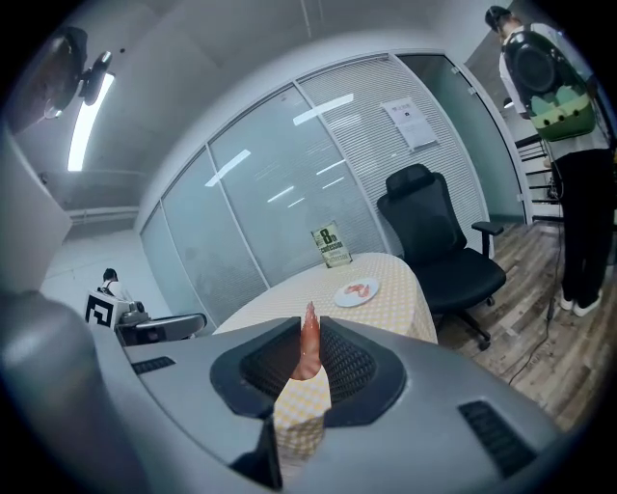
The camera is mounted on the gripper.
* **lens-to-single orange shrimp near <308, 341> distance:** 0.100 m
* **pixel <408, 290> or pixel <182, 231> in front:** Pixel <408, 290>
* **range to pixel <190, 172>:** 1.271 m
